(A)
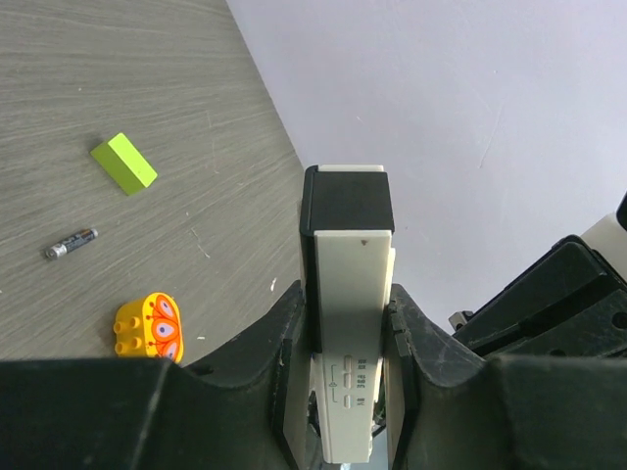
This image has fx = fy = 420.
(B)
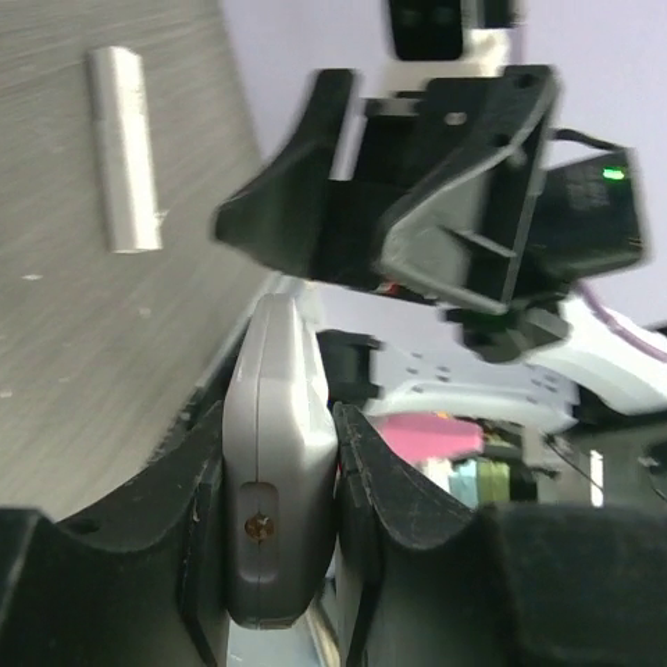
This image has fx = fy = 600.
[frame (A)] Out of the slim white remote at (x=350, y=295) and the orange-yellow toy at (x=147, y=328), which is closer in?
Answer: Measured from the camera, the closer of the slim white remote at (x=350, y=295) and the orange-yellow toy at (x=147, y=328) is the slim white remote.
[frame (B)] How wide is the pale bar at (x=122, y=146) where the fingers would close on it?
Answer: The span of the pale bar at (x=122, y=146) from edge to edge is 3.9 centimetres.
